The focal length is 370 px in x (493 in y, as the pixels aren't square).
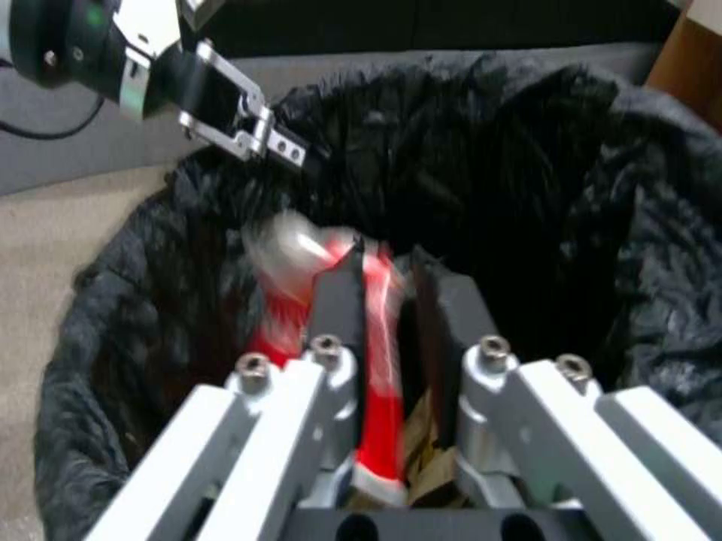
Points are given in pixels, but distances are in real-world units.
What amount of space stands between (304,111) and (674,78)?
1.186m

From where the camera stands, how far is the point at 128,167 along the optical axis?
775 millimetres

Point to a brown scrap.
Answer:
[421,450]

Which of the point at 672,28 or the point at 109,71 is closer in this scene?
the point at 109,71

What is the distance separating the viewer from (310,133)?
0.290m

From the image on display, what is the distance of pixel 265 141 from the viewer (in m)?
0.256

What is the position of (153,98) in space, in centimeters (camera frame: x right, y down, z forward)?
(-13.2, -8.3, 22.9)

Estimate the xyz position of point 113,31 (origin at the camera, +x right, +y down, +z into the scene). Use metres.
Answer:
(-0.145, -0.106, 0.210)

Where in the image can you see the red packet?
[376, 375]

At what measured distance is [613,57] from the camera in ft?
3.248

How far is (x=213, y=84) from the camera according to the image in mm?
233

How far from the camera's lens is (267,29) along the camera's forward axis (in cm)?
69.7

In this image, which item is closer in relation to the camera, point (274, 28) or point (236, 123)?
point (236, 123)

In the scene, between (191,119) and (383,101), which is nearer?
(191,119)

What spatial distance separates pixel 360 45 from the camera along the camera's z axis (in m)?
0.772

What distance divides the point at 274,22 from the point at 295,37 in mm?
46

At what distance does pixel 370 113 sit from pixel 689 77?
3.897ft

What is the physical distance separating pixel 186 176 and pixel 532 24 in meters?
0.915

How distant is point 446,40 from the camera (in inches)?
32.40
